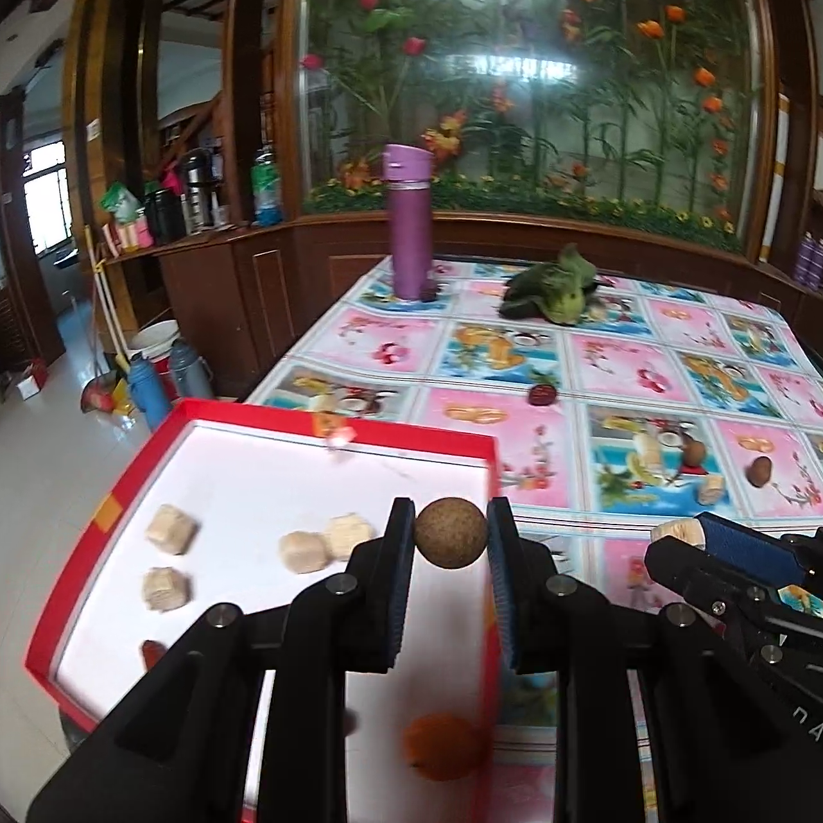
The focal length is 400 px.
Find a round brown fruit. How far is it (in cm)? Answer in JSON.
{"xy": [450, 531], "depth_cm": 10.6}
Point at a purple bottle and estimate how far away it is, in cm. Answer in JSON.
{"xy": [407, 166], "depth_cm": 42.9}
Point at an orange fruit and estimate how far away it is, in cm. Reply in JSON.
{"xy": [443, 746], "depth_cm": 11.5}
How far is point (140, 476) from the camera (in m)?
0.22
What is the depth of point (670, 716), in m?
0.04
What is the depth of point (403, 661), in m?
0.17
